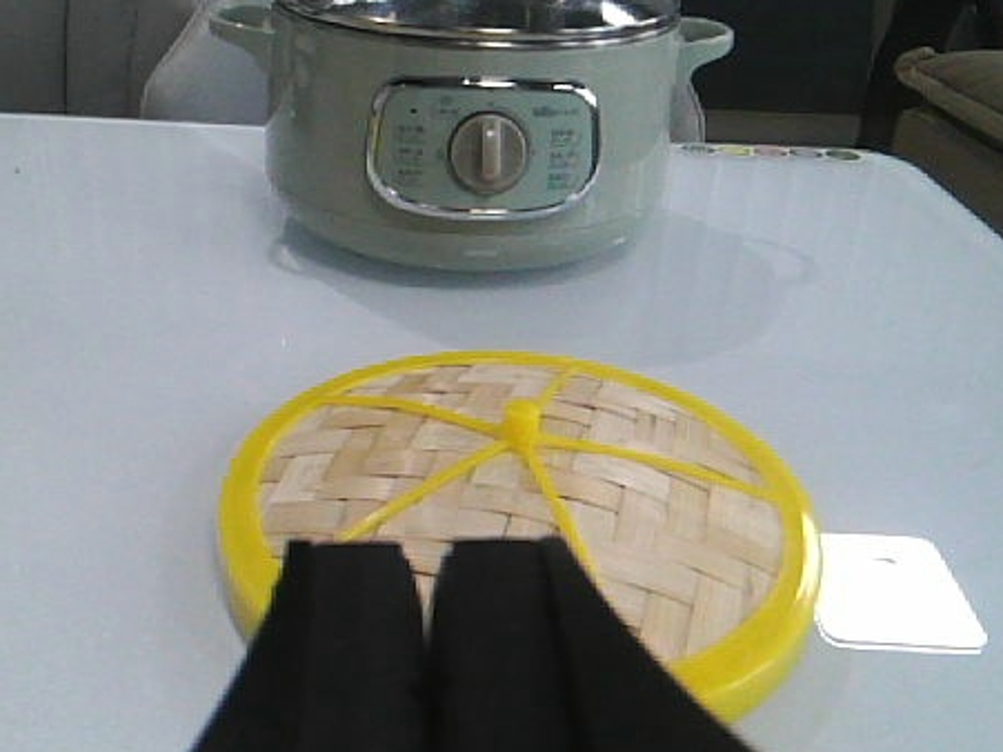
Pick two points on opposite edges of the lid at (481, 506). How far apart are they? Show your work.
Physical size ≈ 21.3 cm
Edges: (233, 460), (817, 569)
Size in pixels = sqrt((817 - 233)^2 + (569 - 460)^2) = 594 px
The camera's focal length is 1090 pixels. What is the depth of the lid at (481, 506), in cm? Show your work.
Distance = focal length * physical size / size in pixels = 1090 * 21.3 / 594 = 39.1 cm
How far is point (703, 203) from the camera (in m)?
0.765
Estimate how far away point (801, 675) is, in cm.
36.0
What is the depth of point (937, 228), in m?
0.740
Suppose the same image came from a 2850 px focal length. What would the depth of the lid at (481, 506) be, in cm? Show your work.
Distance = focal length * physical size / size in pixels = 2850 * 21.3 / 594 = 102.2 cm
